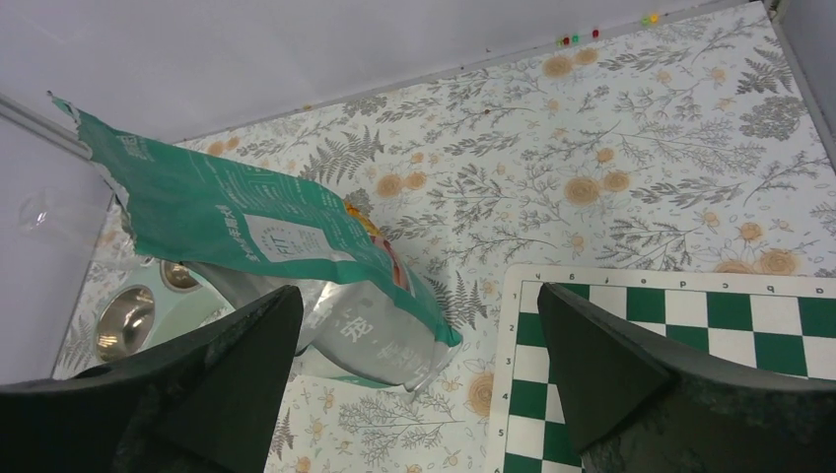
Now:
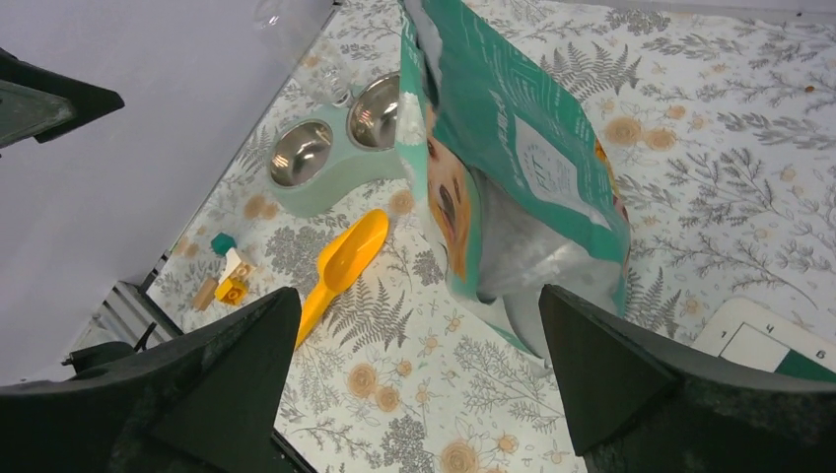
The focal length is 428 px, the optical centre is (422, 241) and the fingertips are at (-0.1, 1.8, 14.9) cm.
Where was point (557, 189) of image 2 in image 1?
[303, 250]
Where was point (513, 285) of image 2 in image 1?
[306, 332]
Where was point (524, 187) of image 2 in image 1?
[260, 259]
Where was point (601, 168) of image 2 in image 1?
[352, 221]
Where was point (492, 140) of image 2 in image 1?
[221, 238]
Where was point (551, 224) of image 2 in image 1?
[296, 275]
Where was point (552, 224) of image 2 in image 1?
[297, 275]
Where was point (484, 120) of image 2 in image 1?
[211, 228]
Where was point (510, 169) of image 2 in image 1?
[240, 252]
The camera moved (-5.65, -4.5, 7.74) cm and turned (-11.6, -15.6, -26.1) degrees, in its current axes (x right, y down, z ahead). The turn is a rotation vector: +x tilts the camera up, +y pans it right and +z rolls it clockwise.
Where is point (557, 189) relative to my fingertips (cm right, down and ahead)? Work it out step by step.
Match in image 1: (303, 250)
Lens distortion: small
With the camera's turn undone = (303, 250) rotated by (11.6, 15.6, 26.1) degrees = (445, 139)
Parallax in x = 445 - 557 = -112 px
Pixels from centre = 445 - 422 = 23 px
Depth = (focal length · move right - pixels from centre · move ahead) / parallax = (428 · (-5.65) - 23 · 7.74) / (-112) = (-2418.2 - 178.02) / (-112) = -2596.22 / (-112) = 23.2 cm
Right of the camera = (x - centre x) · depth / focal length = (557 - 422) · 23.2 / 428 = 7.3 cm
Down from the camera = (y - centre y) · depth / focal length = (189 - 241) · 23.2 / 428 = -2.8 cm
From the fingertips = (right, down, depth) - fingertips = (7.3, -2.8, 23.2) - (-0.1, 1.8, 14.9) = (7.4, -4.6, 8.3) cm
Between the fingers? no
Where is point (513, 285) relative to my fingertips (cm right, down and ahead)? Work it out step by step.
Match in image 1: (306, 332)
Lens distortion: small
With the camera's turn undone = (306, 332) rotated by (11.6, 15.6, 26.1) degrees = (415, 213)
Parallax in x = 415 - 513 = -98 px
Pixels from centre = 415 - 422 = -7 px
Depth = (focal length · move right - pixels from centre · move ahead) / parallax = (428 · (-5.65) - (-7) · 7.74) / (-98) = (-2418.2 - (-54.18)) / (-98) = -2364.02 / (-98) = 24.1 cm
Right of the camera = (x - centre x) · depth / focal length = (513 - 422) · 24.1 / 428 = 5.1 cm
Down from the camera = (y - centre y) · depth / focal length = (285 - 241) · 24.1 / 428 = 2.5 cm
From the fingertips = (right, down, depth) - fingertips = (5.1, 2.5, 24.1) - (-0.1, 1.8, 14.9) = (5.2, 0.7, 9.2) cm
Between the fingers? no
